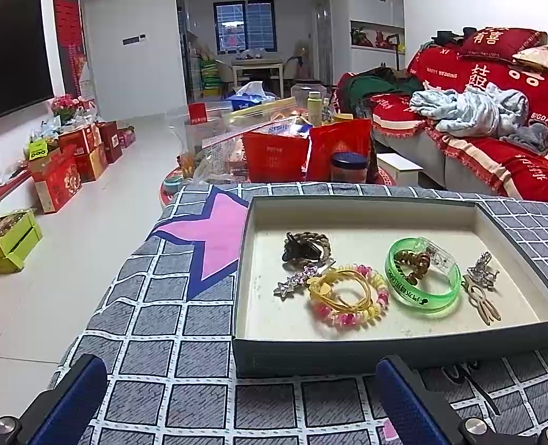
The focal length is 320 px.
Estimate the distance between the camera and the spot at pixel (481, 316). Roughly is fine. 9 in
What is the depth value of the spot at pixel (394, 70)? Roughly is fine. 109 in
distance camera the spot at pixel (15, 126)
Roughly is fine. 73 in
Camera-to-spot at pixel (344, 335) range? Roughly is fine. 9 in
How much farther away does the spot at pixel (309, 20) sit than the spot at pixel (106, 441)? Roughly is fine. 202 in
